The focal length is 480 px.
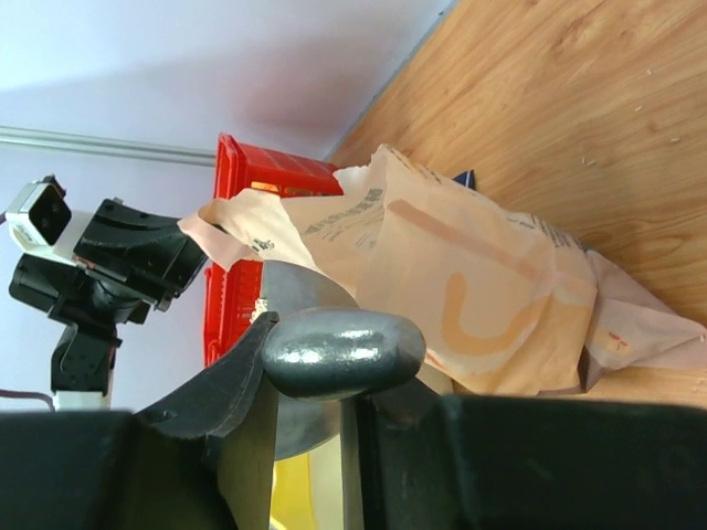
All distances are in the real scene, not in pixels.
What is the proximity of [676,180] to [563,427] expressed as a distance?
0.349 meters

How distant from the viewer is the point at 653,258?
333 millimetres

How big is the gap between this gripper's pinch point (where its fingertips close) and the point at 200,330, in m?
0.943

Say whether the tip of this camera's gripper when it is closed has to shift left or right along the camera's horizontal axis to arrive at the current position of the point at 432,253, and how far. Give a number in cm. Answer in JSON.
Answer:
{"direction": "right", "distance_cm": 6.1}

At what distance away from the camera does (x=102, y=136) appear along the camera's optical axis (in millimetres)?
987

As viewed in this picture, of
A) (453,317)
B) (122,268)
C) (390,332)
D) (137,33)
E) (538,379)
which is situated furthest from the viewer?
(137,33)

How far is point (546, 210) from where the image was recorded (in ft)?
1.399

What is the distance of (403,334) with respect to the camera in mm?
80

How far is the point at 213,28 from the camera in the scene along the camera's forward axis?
66.0cm

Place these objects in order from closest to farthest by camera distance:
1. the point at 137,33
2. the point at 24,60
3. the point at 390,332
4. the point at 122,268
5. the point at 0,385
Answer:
the point at 390,332, the point at 122,268, the point at 137,33, the point at 24,60, the point at 0,385

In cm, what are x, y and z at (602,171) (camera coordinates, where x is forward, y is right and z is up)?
(37.4, 18.6, 7.0)

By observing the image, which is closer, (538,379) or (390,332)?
(390,332)

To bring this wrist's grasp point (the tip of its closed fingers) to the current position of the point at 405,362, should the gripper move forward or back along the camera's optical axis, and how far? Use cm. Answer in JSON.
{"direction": "back", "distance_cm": 7.0}

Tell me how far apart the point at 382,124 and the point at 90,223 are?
50.6 cm

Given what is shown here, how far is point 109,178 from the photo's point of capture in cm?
100.8

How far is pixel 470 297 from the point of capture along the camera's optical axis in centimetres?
26.6

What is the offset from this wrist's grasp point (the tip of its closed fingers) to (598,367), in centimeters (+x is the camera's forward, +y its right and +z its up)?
(18.6, 18.4, -5.1)

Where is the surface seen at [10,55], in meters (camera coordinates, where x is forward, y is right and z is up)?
(0.707, -0.554, 0.339)

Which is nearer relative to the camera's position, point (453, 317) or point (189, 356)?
point (453, 317)

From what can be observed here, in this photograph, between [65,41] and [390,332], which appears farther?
[65,41]

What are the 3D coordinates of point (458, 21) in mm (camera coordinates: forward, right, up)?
(574, 124, 290)

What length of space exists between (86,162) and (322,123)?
0.534 m

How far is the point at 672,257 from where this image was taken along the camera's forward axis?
32.1 centimetres

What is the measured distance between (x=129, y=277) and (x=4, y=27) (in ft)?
1.754

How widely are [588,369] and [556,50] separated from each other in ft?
0.891

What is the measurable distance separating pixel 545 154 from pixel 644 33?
11.0cm

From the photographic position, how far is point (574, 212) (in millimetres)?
397
